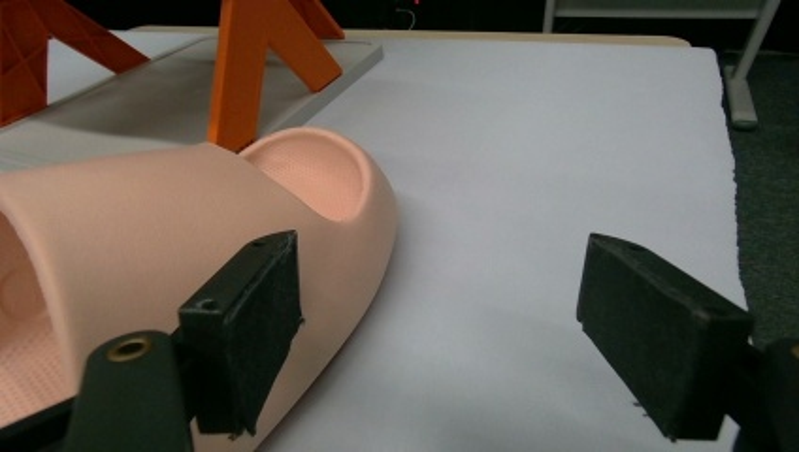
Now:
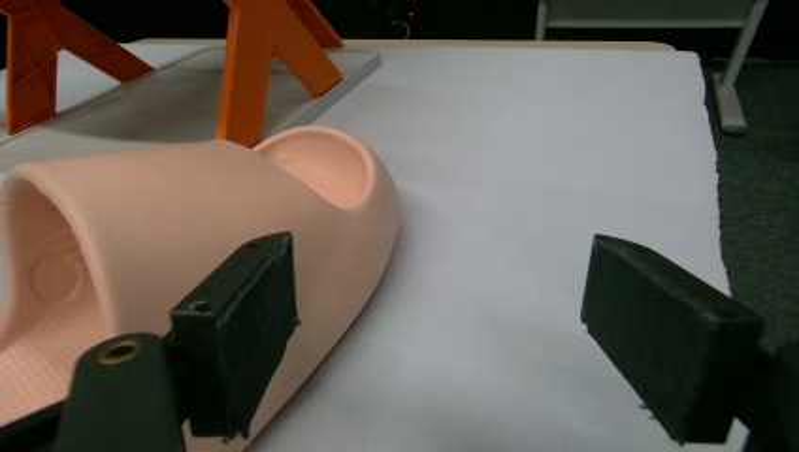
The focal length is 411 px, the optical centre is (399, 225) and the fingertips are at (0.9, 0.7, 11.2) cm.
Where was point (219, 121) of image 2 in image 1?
[211, 119]
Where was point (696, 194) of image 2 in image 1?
[708, 193]
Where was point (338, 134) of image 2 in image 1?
[332, 137]
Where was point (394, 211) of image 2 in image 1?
[392, 217]
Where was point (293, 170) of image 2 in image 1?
[282, 177]
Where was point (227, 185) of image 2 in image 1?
[208, 200]
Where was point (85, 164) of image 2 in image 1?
[53, 179]
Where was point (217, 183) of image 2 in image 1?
[198, 198]
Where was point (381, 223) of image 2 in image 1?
[377, 231]
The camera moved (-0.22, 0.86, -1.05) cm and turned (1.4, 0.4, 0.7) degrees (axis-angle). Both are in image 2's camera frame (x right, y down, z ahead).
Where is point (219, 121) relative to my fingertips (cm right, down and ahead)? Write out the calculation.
Match in image 1: (211, 119)
Lens distortion: small
With the camera's turn undone = (211, 119) rotated by (-1.4, -0.4, -0.7) degrees = (207, 132)
Shift in x = 207 − 219 = -12 px
Pixels from centre = 207 − 399 = -192 px
Depth = (focal length × move right − pixels from centre × move ahead) / shift = (411 × (-0.22) − (-192) × (-1.05)) / (-12) = (-90.42 − 201.6) / (-12) = -292.02 / (-12) = 24.3 cm
Right of the camera = (x − centre x) × depth / focal length = (219 − 399) × 24.3 / 411 = -10.6 cm
Down from the camera = (y − centre y) × depth / focal length = (121 − 225) × 24.3 / 411 = -6.1 cm
From the fingertips = (right, down, depth) − fingertips = (-10.6, -6.1, 24.3) − (0.9, 0.7, 11.2) = (-11.5, -6.8, 13.1) cm
Between the fingers? no
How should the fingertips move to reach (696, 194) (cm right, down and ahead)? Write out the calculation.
Match in image 1: (708, 193)
Lens distortion: small
With the camera's turn undone = (708, 193) rotated by (-1.4, -0.4, -0.7) degrees = (703, 199)
Shift in x = 703 − 696 = 7 px, too small to triangulate
Estimated depth ≈ 20.0 cm
Right of the camera = (x − centre x) × depth / focal length = (696 − 399) × 20.0 / 411 = 14.5 cm
Down from the camera = (y − centre y) × depth / focal length = (194 − 225) × 20.0 / 411 = -1.5 cm
From the fingertips = (right, down, depth) − fingertips = (14.5, -1.5, 20.0) − (0.9, 0.7, 11.2) = (13.6, -2.2, 8.8) cm
Between the fingers? no
